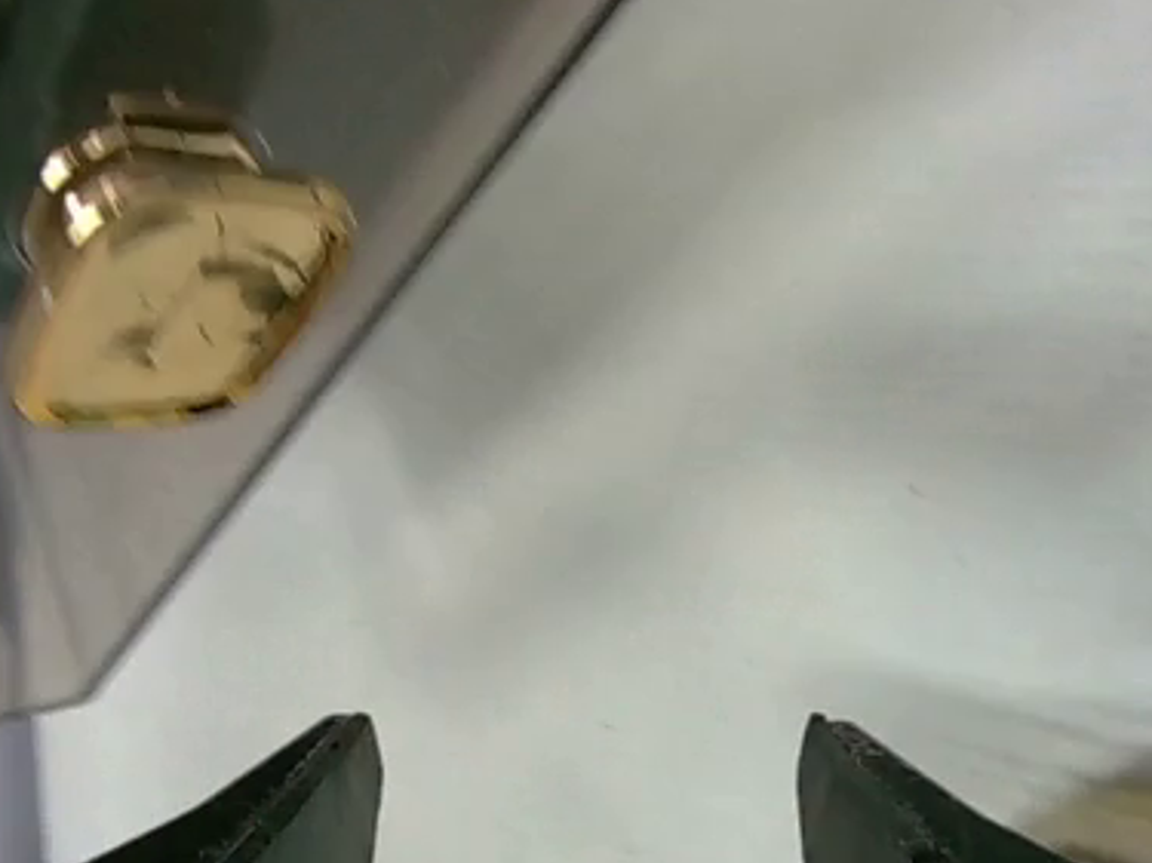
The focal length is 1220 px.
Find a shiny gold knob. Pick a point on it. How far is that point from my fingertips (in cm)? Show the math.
Where the fingertips would meet: pixel (582, 745), depth ≈ 14.9 cm
Shiny gold knob: pixel (179, 259), depth ≈ 10.8 cm
Ahead = object depth - fingertip depth = 10.8 - 14.9 = -4.1 cm
Right of the fingertips ≈ -3.6 cm
Down from the fingertips ≈ -4.9 cm
Total distance = sqrt(ahead^2 + right^2 + down^2) = sqrt((-4.1)^2 + (-3.6)^2 + (-4.9)^2) = 7.3 cm
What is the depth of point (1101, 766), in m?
0.175
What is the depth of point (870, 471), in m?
0.201
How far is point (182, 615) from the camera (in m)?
0.430
